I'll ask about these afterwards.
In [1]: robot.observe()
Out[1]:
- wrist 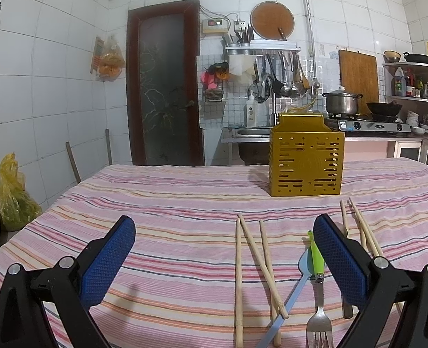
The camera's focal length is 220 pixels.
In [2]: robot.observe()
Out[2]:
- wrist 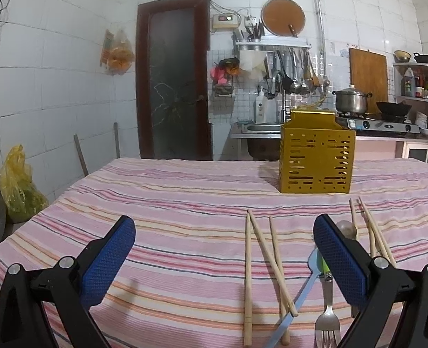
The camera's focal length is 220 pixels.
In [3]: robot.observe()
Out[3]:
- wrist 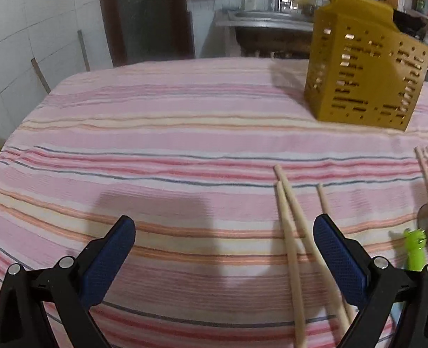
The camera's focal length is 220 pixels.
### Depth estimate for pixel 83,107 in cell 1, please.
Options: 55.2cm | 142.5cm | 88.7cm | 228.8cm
142.5cm

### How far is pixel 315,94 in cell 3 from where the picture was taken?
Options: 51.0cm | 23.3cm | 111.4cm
23.3cm

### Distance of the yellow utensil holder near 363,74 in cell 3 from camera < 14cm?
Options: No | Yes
No

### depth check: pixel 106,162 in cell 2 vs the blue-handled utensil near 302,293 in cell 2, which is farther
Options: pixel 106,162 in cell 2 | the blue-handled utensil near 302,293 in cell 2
pixel 106,162 in cell 2

